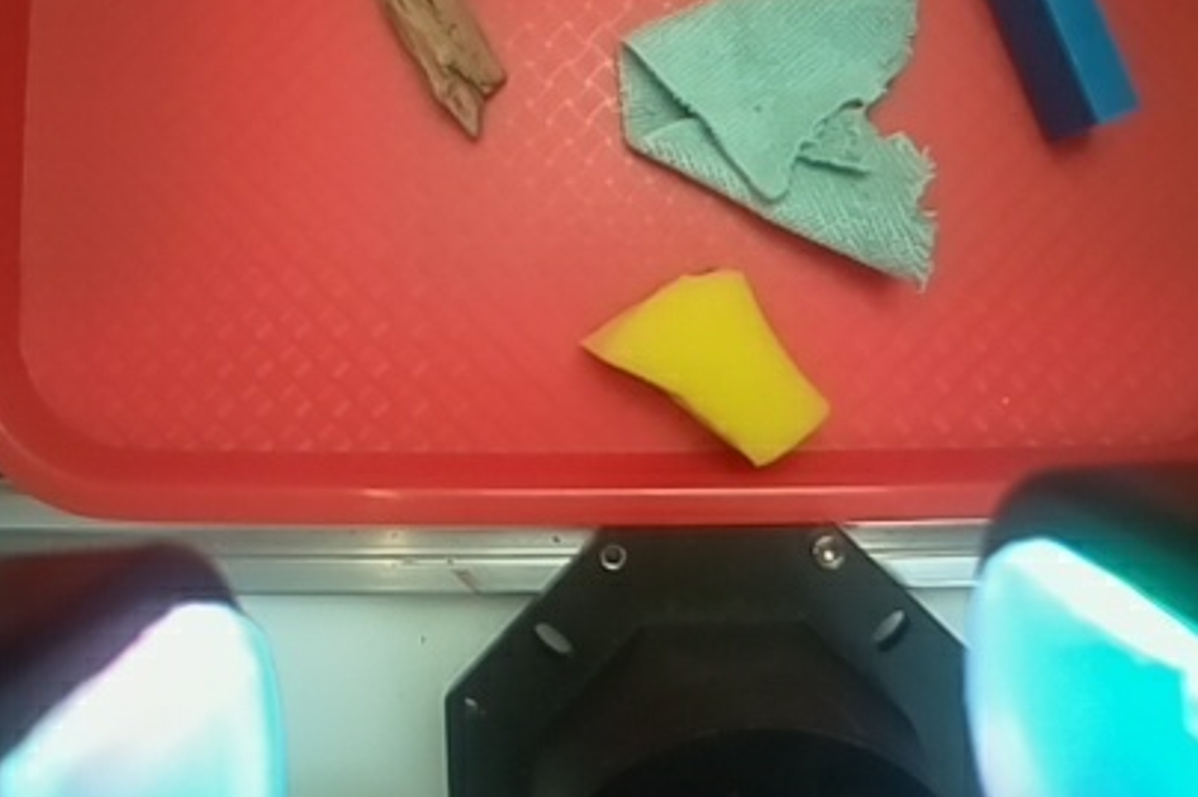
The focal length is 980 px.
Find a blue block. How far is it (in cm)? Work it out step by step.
Location: (1057, 28)
Edges: (1009, 46), (1102, 7)
Size in pixels = √((1102 - 1009)² + (46 - 7)²) = 101 px
Physical size ≈ 2.7 cm
Distance from the camera = focal length · physical size / size in pixels = 980 · 2.7 / 101 = 26.2 cm
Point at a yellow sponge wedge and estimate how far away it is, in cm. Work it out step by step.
Location: (716, 365)
Edges: (654, 295), (764, 463)
Size in pixels = √((764 - 654)² + (463 - 295)²) = 201 px
Physical size ≈ 5.5 cm
Distance from the camera = focal length · physical size / size in pixels = 980 · 5.5 / 201 = 26.8 cm
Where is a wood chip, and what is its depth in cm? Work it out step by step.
Location: (437, 34)
Edges: (403, 46), (472, 12)
Size in pixels = √((472 - 403)² + (46 - 12)²) = 77 px
Physical size ≈ 2.2 cm
Distance from the camera = focal length · physical size / size in pixels = 980 · 2.2 / 77 = 28.0 cm
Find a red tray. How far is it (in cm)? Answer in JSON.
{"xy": [209, 377], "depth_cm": 28.4}
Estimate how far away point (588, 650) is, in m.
0.27
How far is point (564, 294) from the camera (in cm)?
28.6
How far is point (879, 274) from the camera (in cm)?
28.8
